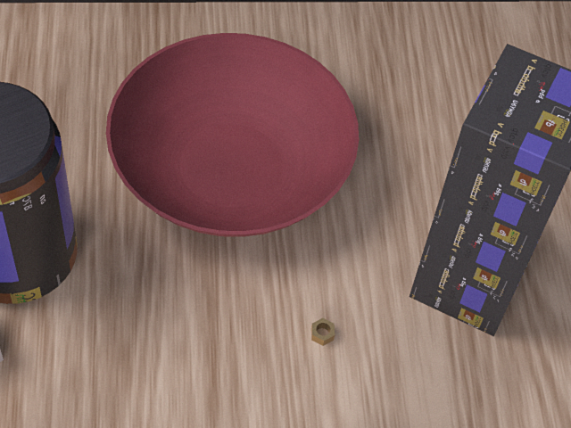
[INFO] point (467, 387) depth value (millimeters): 842
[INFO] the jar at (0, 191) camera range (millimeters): 738
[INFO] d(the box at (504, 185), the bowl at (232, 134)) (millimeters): 283
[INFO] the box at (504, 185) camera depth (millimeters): 729
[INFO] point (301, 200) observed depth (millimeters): 901
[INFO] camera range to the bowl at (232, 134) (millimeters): 946
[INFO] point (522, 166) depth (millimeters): 708
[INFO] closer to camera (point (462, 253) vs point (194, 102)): point (462, 253)
